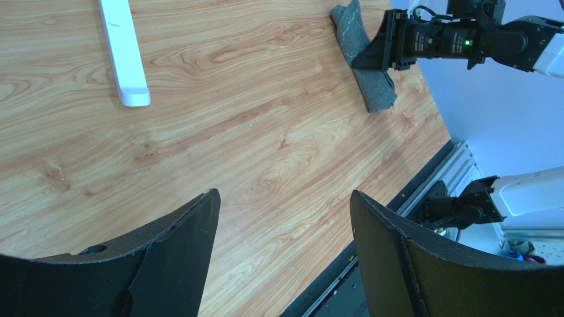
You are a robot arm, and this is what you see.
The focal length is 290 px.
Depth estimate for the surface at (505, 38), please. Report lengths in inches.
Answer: 15.2
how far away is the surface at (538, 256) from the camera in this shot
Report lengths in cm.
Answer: 78.9
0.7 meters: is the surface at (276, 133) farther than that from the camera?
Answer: no
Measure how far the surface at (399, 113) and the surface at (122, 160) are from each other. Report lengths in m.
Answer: 0.559
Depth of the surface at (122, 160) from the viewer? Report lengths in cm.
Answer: 32.2
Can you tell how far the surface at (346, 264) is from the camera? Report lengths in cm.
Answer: 47.8
